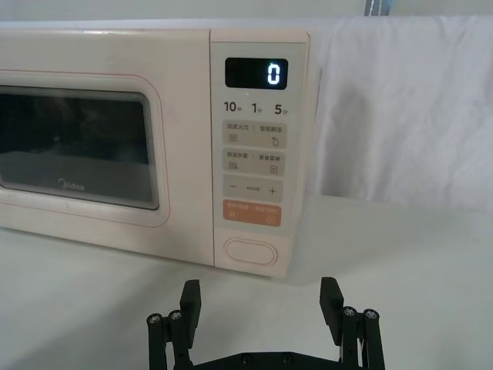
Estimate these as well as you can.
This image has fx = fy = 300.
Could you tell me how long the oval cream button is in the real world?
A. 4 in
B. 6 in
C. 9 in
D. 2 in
D
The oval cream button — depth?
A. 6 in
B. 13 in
B
